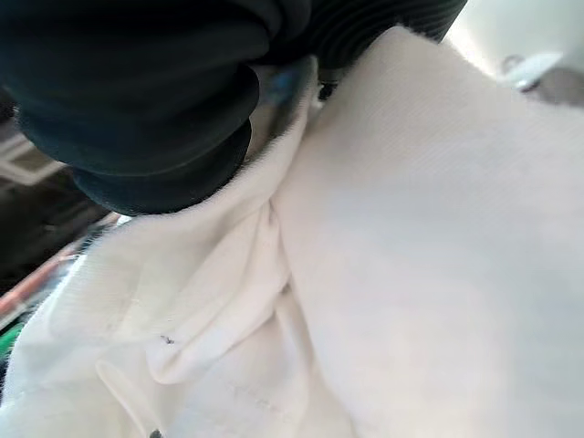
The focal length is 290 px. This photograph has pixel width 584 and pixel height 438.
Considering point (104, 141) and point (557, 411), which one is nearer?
point (104, 141)

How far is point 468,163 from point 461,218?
1.2cm

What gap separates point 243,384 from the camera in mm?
81

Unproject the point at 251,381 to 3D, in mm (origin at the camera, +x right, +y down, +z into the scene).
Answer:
(-8, 42, 81)

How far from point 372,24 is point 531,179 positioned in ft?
0.15

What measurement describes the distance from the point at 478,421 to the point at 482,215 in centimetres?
5.7

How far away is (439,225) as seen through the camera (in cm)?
6.7

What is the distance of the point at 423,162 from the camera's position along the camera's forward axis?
6.4 centimetres

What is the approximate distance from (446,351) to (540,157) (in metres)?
0.05

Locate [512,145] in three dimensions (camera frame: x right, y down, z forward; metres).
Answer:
(0.049, -0.018, 0.061)

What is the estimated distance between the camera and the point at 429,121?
62 millimetres

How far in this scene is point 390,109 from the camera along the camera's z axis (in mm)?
62

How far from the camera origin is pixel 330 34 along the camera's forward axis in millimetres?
61

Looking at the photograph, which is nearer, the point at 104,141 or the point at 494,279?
the point at 104,141

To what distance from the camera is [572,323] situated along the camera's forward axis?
0.208 ft

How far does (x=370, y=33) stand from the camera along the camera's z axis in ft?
0.20

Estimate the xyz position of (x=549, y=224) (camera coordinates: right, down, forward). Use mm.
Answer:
(59, -2, 63)

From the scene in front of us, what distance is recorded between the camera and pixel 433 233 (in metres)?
0.07

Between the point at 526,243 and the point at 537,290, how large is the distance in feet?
0.04

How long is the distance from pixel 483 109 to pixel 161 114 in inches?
2.48

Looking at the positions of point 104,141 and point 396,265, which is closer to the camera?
point 104,141
